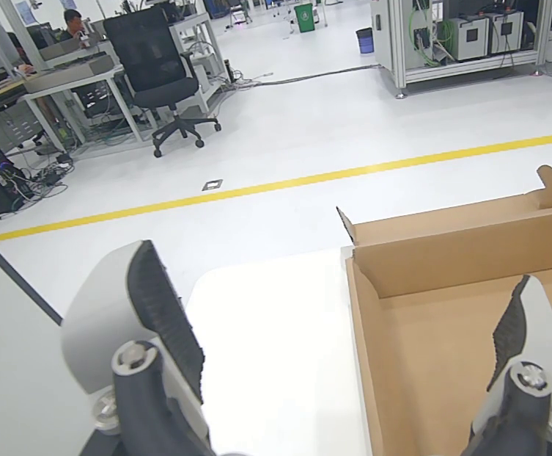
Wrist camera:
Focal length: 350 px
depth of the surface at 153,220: 2220 millimetres
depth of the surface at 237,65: 4734 millimetres
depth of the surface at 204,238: 1929 millimetres
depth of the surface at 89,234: 2303 millimetres
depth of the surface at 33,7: 3952 millimetres
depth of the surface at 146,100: 2954 millimetres
